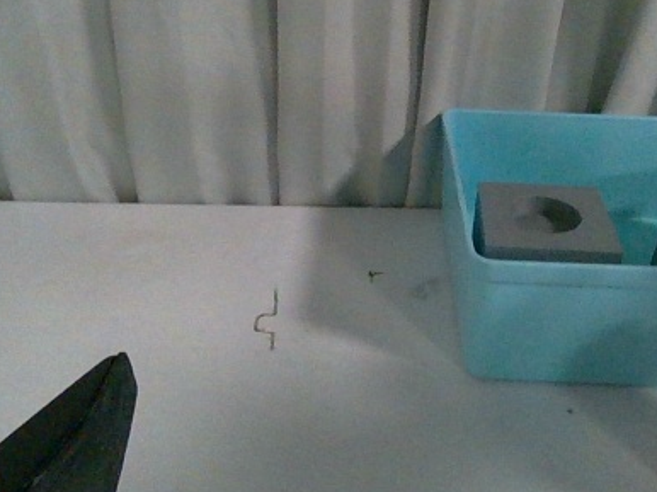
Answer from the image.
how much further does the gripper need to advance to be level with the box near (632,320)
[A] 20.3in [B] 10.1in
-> [B] 10.1in
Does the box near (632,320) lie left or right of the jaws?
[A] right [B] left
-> [A] right
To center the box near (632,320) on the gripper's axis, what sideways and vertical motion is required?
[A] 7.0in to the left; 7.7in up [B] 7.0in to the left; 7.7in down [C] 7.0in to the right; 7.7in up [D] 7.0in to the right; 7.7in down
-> [D] 7.0in to the right; 7.7in down
